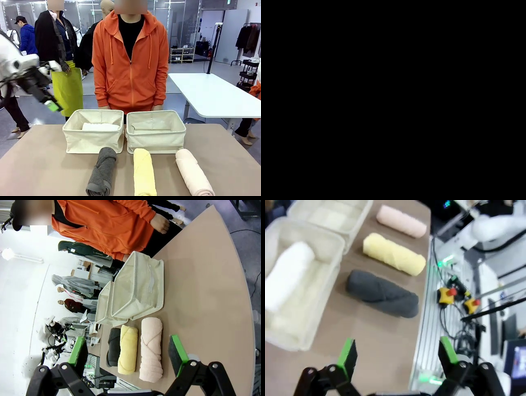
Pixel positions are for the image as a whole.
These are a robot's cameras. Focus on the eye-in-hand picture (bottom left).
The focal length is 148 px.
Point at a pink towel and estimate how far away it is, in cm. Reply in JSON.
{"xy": [150, 349], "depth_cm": 45.9}
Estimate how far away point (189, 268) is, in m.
0.443
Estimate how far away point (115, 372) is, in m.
0.826
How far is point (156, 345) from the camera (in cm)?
46.5
